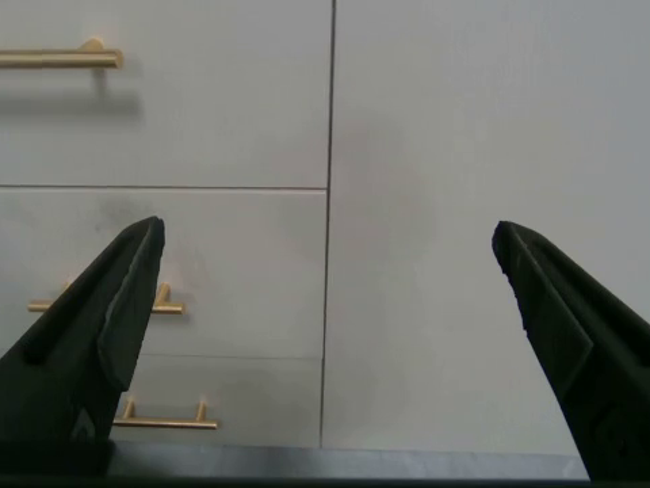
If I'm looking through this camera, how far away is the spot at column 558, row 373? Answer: 9.8 cm.
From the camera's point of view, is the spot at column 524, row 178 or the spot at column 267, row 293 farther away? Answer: The spot at column 267, row 293.
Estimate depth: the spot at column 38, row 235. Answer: 39.8 cm.
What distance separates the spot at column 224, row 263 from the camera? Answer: 42.3 cm.
